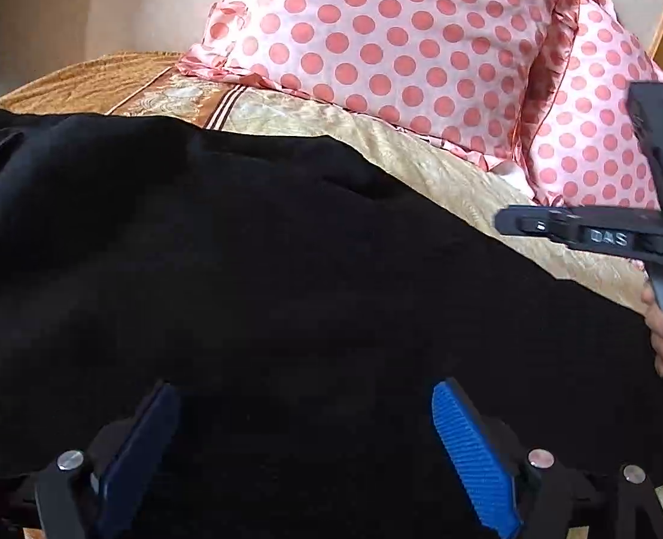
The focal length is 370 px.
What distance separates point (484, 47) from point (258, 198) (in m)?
0.416

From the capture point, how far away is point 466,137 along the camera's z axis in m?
0.452

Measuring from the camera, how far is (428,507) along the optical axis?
4.04 inches

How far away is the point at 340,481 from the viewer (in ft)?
0.339

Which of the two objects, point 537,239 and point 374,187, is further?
point 537,239

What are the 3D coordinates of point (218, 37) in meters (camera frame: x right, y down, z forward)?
(-0.155, -0.335, 0.433)

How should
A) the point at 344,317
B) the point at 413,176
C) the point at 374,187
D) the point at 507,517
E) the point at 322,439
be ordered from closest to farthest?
the point at 507,517 < the point at 322,439 < the point at 344,317 < the point at 374,187 < the point at 413,176

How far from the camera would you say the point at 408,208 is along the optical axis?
0.774ft

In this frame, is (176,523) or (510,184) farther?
(510,184)

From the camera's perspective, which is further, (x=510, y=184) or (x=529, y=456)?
(x=510, y=184)

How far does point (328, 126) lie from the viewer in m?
0.363

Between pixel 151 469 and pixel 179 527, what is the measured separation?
22 millimetres

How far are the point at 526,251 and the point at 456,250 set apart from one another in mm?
154

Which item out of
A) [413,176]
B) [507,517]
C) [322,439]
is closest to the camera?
[507,517]

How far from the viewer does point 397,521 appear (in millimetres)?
96

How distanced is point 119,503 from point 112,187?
0.494ft

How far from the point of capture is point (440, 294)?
189 millimetres

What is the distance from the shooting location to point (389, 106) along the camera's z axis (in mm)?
431

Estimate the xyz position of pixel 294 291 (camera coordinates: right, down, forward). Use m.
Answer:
(-0.016, 0.009, 0.158)

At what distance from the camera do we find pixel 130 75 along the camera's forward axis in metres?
0.349

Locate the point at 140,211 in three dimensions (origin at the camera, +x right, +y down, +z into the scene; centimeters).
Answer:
(-9.2, -3.0, 16.1)

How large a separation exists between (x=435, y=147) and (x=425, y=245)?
301mm
